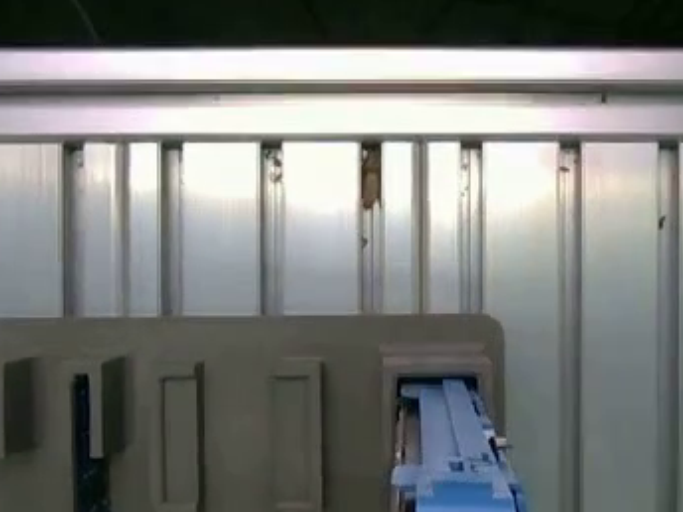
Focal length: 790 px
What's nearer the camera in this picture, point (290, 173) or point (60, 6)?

point (290, 173)

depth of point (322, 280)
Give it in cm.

31.7 centimetres

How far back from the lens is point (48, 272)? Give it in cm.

32.6 centimetres

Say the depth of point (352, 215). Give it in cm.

31.7 centimetres

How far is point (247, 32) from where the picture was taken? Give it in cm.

116.9 centimetres

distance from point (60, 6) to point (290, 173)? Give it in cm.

101.5 centimetres

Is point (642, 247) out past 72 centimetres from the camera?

no

